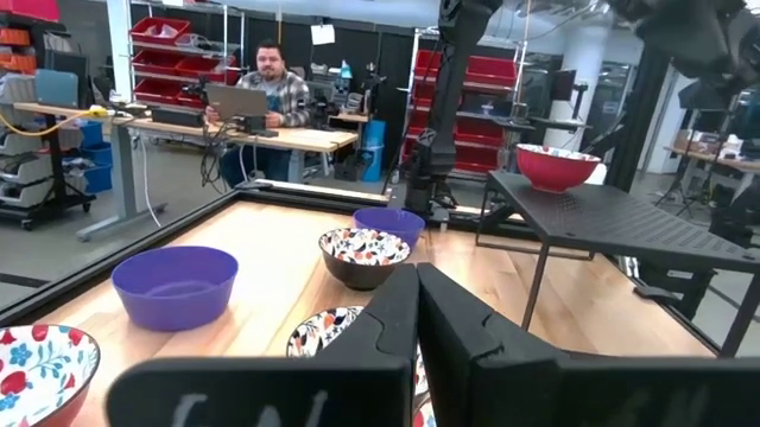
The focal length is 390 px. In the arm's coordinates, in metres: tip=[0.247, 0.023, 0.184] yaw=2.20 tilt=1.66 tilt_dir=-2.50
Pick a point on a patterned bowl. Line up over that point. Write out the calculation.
Patterned bowl: at (362, 250)
Where the gripper would land: below the picture
Offset right in the picture ≈ -0.021 m
Offset up in the picture ≈ 0.413 m
Picture right, in the arm's axes = (cos(yaw), sin(yaw)) = (cos(2.20), sin(2.20)) = (-0.589, 0.808)
Picture up, in the arm's axes = (-sin(yaw), cos(yaw)) = (-0.808, -0.589)
Move = offset right × picture right + offset up × picture up = -0.021 × (-0.589, 0.808) + 0.413 × (-0.808, -0.589) = (-0.321, -0.260) m
New position = tip + move = (0.247, 0.023) + (-0.321, -0.260) = (-0.074, -0.237) m
Distance to move = √((-0.321)² + (-0.260)²) = 0.413 m
Lined up to begin with (within 0.02 m)? 0.413 ≥ 0.02, so no
